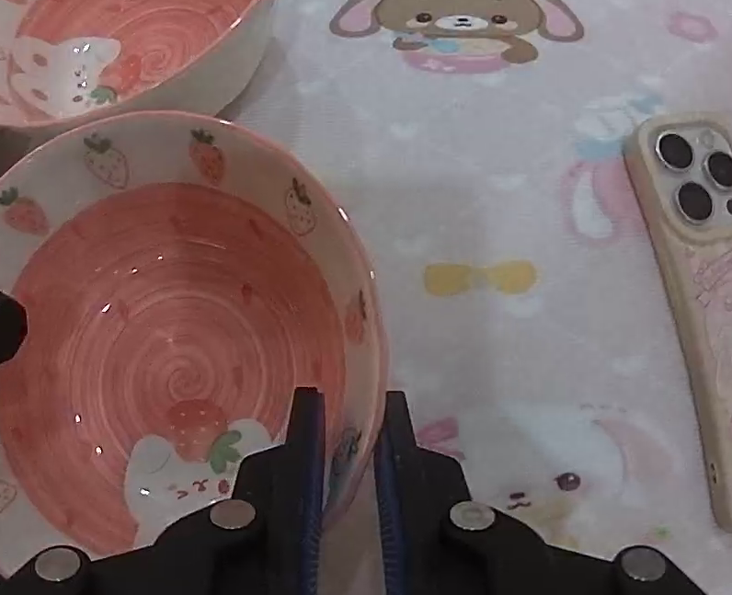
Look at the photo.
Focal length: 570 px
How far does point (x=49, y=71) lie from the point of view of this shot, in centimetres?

Approximately 17.9 centimetres

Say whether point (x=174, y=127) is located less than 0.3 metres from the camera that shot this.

Yes

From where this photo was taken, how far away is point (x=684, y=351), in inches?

Approximately 6.2 inches

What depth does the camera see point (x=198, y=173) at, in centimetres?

Approximately 13.3 centimetres

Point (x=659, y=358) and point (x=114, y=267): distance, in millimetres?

Approximately 166 millimetres

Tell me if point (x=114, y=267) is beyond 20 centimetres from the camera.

No

